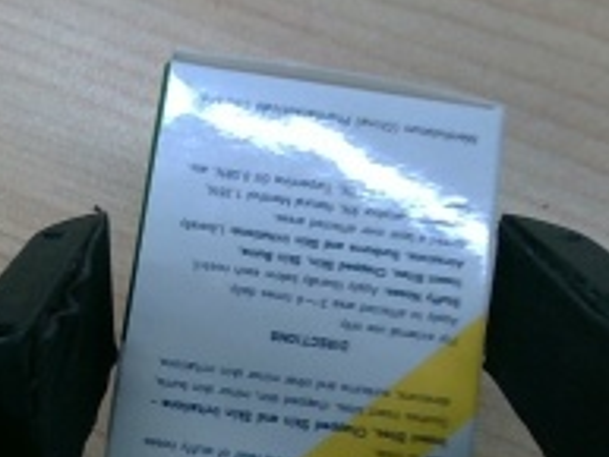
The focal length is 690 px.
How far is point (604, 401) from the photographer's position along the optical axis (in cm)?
7.4

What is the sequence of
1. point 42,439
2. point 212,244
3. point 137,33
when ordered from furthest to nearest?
point 137,33 → point 212,244 → point 42,439

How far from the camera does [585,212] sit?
14.2cm

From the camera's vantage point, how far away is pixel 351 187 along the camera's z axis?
0.294ft

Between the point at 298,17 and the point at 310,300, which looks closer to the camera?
the point at 310,300

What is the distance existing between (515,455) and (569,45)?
0.083m

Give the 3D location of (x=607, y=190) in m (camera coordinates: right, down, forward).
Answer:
(0.060, -0.008, 0.143)

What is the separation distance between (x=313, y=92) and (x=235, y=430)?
44 mm

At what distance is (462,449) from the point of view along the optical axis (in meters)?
0.086

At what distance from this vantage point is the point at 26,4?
0.433 feet

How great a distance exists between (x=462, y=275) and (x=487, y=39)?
74 millimetres

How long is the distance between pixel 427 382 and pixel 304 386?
16 millimetres

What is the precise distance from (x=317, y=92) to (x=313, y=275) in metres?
0.024

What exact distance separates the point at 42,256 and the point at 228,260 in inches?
0.90

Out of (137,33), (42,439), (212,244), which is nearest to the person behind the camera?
(42,439)

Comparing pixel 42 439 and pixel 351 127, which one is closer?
pixel 42 439

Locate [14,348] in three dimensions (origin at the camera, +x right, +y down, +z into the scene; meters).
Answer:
(-0.027, 0.011, 0.062)

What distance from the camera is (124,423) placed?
0.072 metres

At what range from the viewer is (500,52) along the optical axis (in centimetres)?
14.3

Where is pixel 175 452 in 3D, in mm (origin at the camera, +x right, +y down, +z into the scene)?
(-16, 27, 82)

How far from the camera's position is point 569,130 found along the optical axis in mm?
143

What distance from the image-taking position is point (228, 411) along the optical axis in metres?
0.086

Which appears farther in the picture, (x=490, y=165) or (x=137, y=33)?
(x=137, y=33)
